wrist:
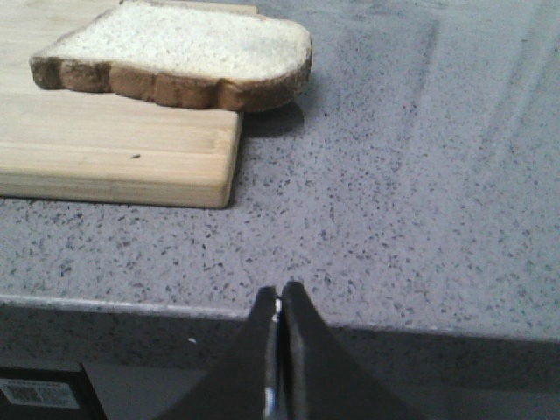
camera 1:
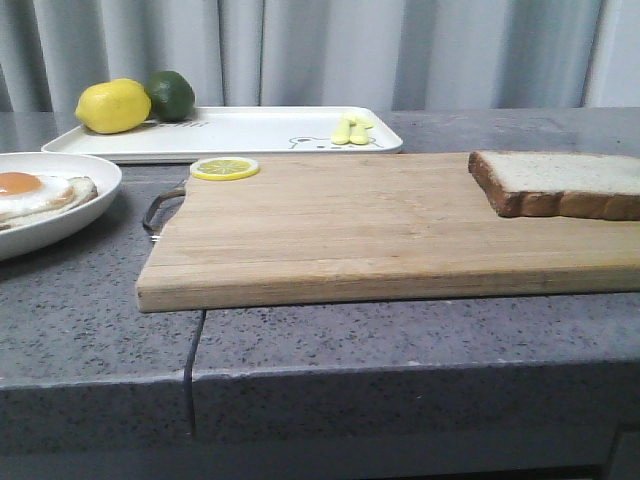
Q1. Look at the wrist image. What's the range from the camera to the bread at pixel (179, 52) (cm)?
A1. 24.0 centimeters.

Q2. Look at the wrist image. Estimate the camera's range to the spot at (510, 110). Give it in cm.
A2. 28.4 centimeters.

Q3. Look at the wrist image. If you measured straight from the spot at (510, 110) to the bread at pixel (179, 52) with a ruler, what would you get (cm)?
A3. 21.2 centimeters.

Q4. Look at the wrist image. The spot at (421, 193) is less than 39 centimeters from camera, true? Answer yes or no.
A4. Yes.

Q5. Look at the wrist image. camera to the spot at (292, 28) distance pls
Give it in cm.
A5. 27.9 centimeters.

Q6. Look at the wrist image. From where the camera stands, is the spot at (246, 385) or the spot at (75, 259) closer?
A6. The spot at (246, 385).

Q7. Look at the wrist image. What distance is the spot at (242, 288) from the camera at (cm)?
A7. 16.1 centimeters.

